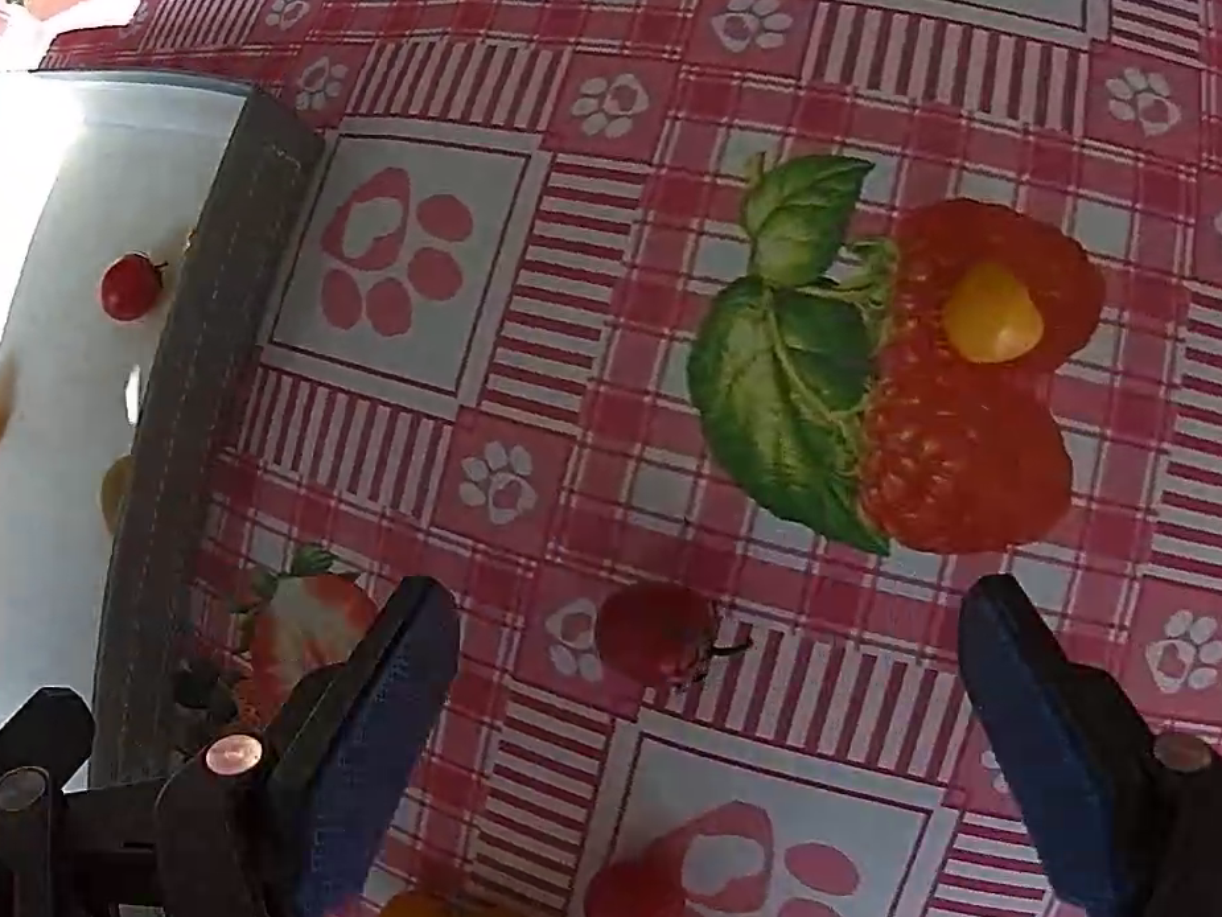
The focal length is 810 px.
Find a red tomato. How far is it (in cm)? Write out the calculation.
Pixel: (654, 634)
Endpoints: (633, 584), (696, 682)
Apparent span = √((696 − 633)² + (682 − 584)²) = 117 px
Actual span ≈ 2.2 cm
Distance = focal length × actual span / apparent span = 810 × 2.2 / 117 = 15.2 cm
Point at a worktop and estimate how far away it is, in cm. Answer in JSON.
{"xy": [991, 73], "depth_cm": 17.2}
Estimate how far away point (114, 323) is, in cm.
20.7
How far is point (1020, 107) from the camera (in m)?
0.169
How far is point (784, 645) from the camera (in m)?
0.159
